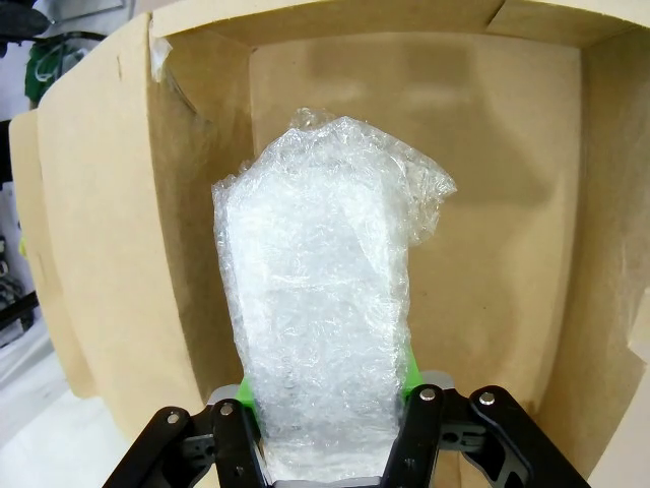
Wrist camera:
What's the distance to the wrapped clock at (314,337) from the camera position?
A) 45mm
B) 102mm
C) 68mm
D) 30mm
B
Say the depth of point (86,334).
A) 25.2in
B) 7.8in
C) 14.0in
B
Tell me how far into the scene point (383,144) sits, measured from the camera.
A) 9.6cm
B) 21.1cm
A
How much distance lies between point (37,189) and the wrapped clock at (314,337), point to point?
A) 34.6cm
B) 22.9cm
B
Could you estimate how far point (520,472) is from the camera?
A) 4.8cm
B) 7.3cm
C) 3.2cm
B
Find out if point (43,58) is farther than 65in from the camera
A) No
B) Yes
A
